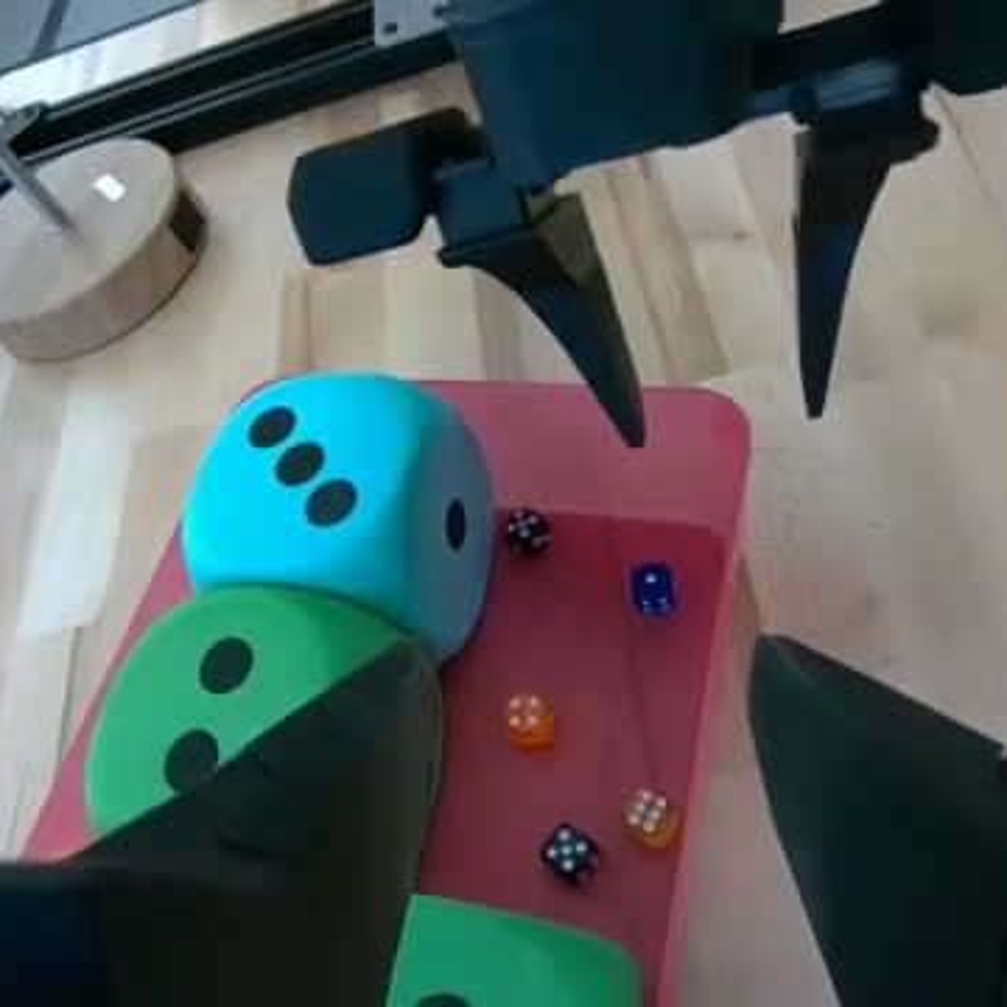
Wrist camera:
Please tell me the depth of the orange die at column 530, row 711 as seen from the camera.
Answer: It's 29.9 centimeters away.
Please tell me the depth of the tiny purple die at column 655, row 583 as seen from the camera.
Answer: It's 31.4 centimeters away.
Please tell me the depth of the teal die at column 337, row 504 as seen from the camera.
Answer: It's 27.4 centimeters away.
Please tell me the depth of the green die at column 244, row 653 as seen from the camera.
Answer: It's 25.4 centimeters away.
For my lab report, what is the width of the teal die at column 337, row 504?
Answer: Probably around 10.0 centimeters.
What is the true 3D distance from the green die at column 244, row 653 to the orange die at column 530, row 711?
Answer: They're about 9.6 centimeters apart.
